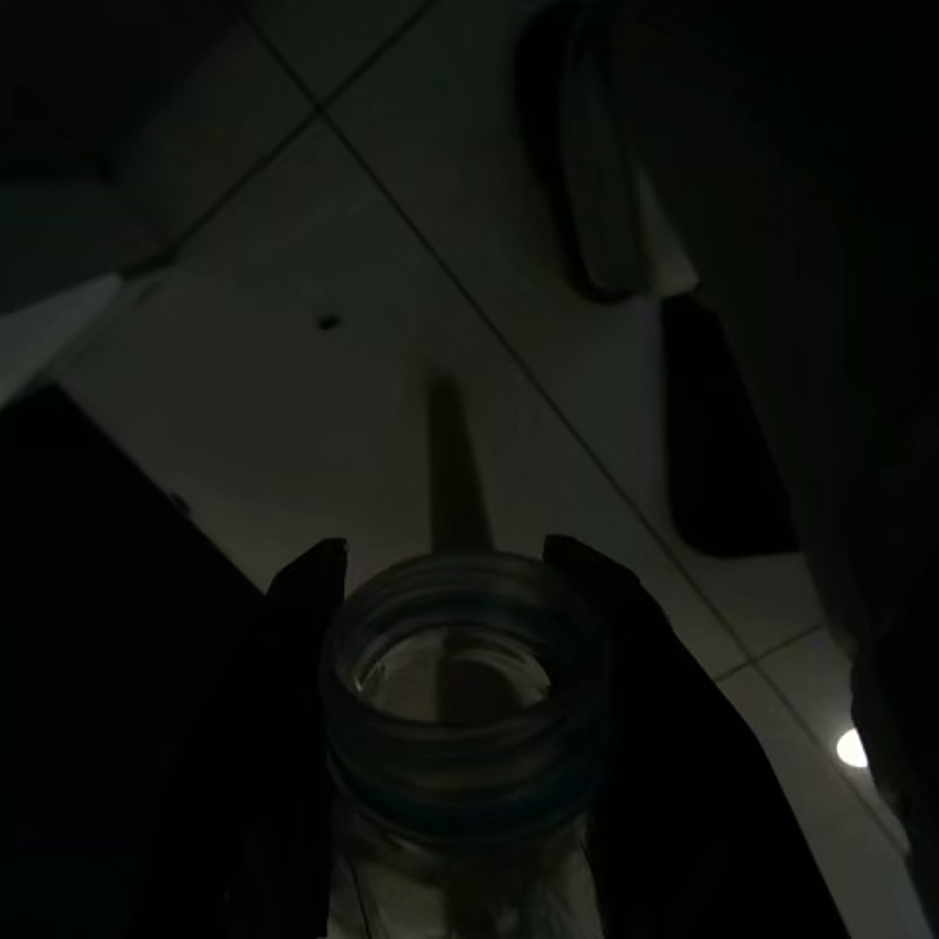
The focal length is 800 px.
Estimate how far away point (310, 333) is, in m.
0.62
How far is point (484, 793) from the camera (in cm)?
7.1
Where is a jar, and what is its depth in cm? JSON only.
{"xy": [513, 783], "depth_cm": 7.1}
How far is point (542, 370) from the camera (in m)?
0.60
